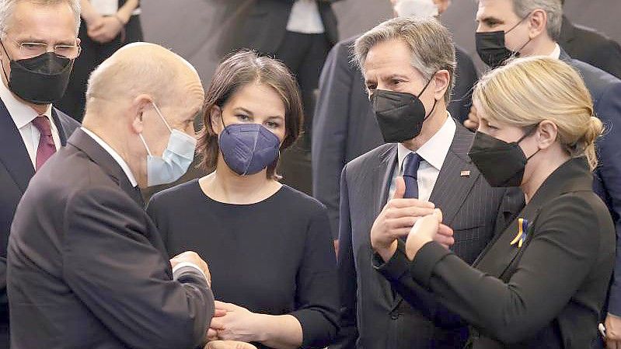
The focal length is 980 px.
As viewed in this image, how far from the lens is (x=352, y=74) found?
4.59 m

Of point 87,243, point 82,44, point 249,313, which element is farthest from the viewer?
point 82,44

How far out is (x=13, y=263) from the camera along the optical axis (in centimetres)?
265

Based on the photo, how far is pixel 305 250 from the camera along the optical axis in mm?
3223

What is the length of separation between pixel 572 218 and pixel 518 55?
1.72 m

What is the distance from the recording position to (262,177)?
3326mm

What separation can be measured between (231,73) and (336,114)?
1349 millimetres

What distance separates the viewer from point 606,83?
12.7ft

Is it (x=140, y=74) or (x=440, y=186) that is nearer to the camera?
(x=140, y=74)

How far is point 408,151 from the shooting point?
11.2ft

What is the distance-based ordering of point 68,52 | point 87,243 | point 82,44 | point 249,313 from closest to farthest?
point 87,243
point 249,313
point 68,52
point 82,44

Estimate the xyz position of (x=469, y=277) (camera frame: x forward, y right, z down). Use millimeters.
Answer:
(2740, 445, 286)

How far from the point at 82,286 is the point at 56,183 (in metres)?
0.28

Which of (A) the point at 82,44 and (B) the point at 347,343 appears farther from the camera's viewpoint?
(A) the point at 82,44

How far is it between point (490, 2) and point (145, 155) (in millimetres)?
2161

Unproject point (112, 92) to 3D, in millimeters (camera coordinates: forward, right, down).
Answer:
(2693, -544, -226)

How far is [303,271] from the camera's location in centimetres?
321

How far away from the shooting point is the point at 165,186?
595cm

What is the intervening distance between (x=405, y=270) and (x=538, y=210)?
1.53 feet

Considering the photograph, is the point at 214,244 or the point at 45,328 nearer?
the point at 45,328

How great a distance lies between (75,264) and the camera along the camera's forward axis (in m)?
2.51

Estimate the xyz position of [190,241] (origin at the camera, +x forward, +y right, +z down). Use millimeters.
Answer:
(3188, -389, 217)

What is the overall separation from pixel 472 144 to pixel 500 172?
0.46 ft
